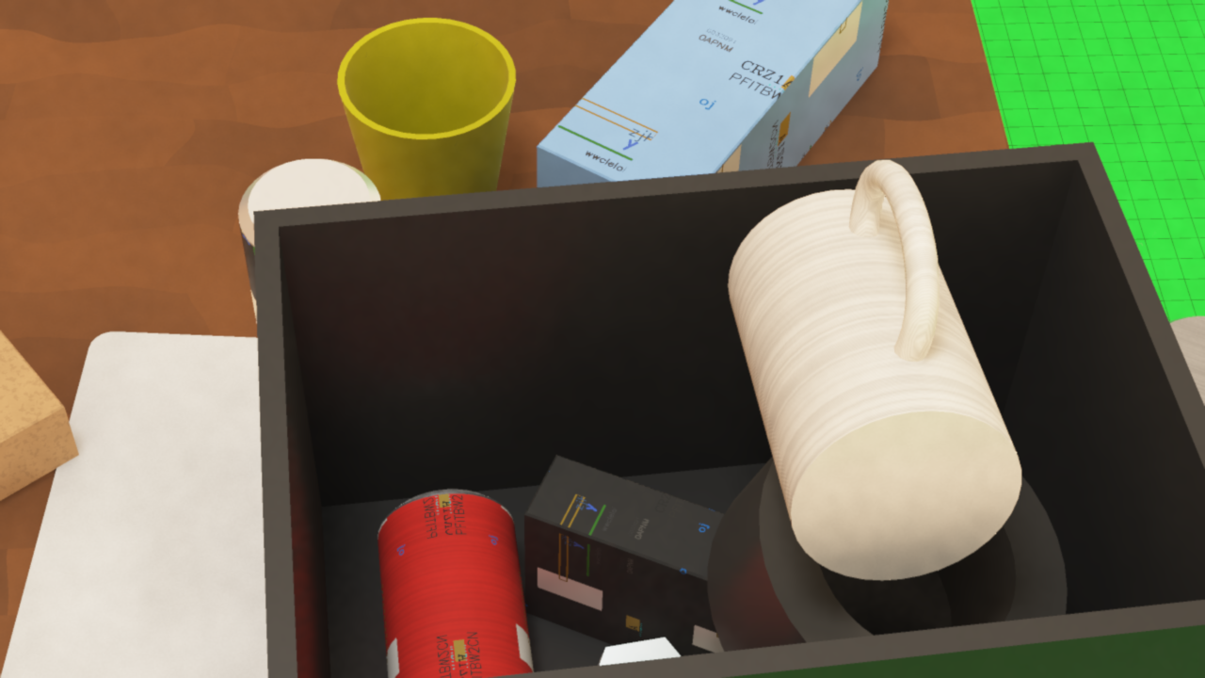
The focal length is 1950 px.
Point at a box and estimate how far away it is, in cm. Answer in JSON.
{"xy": [619, 559], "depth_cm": 70.9}
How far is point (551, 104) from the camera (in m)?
0.957
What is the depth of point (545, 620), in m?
0.764
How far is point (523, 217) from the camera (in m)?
0.680
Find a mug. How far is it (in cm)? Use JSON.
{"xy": [870, 383], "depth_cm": 58.7}
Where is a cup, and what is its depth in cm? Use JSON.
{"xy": [428, 98], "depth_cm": 89.7}
